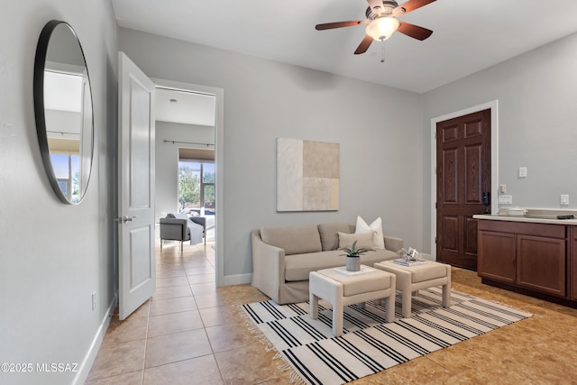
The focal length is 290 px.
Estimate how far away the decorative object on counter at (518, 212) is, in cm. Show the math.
Endpoints: (507, 211), (526, 211)
Real size ≈ 23.0 cm
Size in the image = 526 - 507 = 19 px
Depth = focal length * real size / size in the image = 290 * 23.0 / 19 = 351.1 cm
